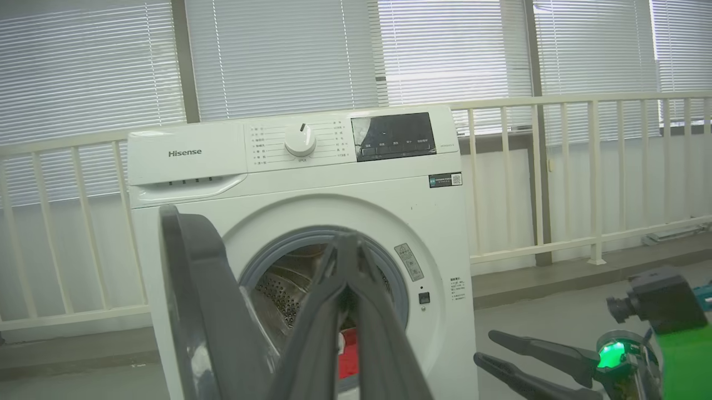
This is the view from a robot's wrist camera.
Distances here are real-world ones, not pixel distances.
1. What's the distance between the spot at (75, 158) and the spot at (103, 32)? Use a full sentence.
The real-world distance between the spot at (75, 158) and the spot at (103, 32) is approximately 0.65 m.
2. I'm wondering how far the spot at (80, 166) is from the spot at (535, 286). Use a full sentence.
The spot at (535, 286) and the spot at (80, 166) are 2.27 m apart.
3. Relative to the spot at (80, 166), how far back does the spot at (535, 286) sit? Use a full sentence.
Subtracting the depth of the spot at (80, 166) from that of the spot at (535, 286) gives 0.28 m.
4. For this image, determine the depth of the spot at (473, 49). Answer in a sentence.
The distance from the camera to the spot at (473, 49) comes out to 1.50 m.
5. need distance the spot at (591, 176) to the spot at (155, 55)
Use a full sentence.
As the crow flies, the spot at (591, 176) to the spot at (155, 55) is 2.46 m.
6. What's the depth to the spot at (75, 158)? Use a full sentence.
From the lens, the spot at (75, 158) is about 1.13 m away.
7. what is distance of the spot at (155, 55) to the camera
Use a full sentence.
The distance between the lens and the spot at (155, 55) is 1.29 m.
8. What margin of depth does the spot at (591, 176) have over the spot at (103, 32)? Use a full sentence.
The spot at (591, 176) is more remote from the camera than the spot at (103, 32) by 0.34 m.
